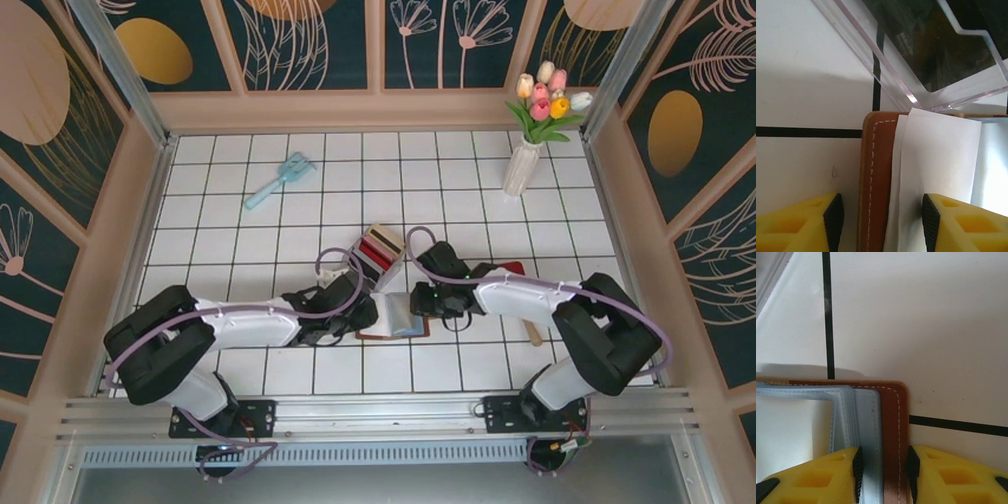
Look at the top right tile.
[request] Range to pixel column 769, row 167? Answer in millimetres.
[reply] 81 millimetres
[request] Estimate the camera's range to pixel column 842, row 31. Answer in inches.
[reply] 4 inches
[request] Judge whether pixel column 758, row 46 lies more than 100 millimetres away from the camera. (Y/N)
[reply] N
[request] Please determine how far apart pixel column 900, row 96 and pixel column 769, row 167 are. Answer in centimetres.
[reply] 7 centimetres
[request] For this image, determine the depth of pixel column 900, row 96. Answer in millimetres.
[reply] 105 millimetres
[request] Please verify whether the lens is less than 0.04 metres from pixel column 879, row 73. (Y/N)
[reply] N
